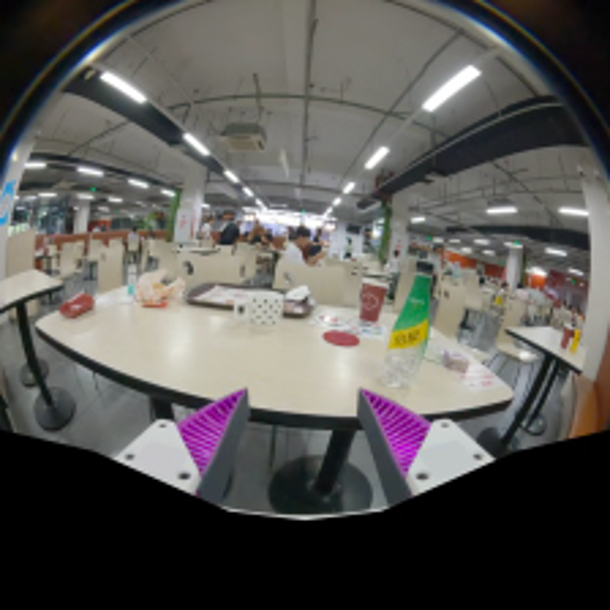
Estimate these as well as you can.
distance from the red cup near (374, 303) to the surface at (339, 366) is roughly 0.3 metres
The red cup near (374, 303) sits 0.7 metres from the camera.
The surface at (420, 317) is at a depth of 0.3 metres.
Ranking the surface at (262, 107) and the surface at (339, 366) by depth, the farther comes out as the surface at (262, 107).
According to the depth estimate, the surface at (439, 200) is 5.7 metres from the camera.
